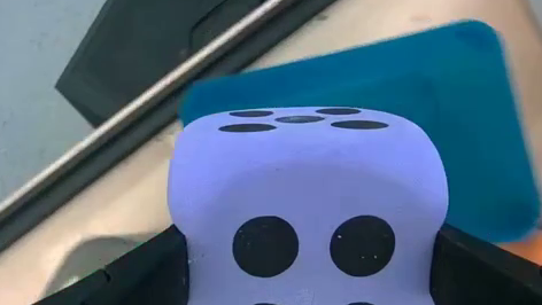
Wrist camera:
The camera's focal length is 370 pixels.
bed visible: No.
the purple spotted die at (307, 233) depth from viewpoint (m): 0.090
